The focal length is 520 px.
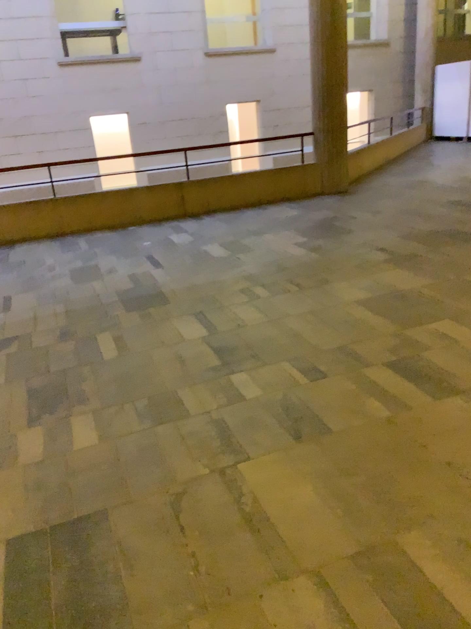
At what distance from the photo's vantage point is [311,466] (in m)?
2.14

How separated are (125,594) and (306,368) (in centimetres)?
160

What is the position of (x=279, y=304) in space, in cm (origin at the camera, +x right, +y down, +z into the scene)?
(34, -2, 393)

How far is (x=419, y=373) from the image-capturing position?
2.79 meters

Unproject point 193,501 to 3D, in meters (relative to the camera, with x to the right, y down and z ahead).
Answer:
(-0.16, 0.75, 2.01)

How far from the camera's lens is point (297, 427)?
2420 mm

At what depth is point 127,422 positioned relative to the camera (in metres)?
2.58

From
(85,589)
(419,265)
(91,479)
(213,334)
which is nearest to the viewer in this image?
(85,589)

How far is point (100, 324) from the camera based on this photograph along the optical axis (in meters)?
3.86

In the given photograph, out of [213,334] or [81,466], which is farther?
[213,334]

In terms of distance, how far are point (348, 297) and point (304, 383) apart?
1359mm

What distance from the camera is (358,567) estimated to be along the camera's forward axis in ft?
5.43

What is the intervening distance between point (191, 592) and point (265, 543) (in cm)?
30

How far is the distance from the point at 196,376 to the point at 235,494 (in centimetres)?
103

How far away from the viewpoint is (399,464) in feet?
6.92

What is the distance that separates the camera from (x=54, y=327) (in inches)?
153

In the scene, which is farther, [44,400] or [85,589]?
[44,400]

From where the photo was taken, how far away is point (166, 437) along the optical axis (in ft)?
7.97

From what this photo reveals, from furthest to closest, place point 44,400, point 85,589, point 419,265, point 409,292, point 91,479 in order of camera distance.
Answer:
point 419,265, point 409,292, point 44,400, point 91,479, point 85,589

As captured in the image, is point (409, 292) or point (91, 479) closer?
point (91, 479)

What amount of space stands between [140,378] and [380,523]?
5.34 feet

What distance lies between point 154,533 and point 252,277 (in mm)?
2972

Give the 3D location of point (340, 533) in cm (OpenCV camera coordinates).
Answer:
(37, 78, 179)
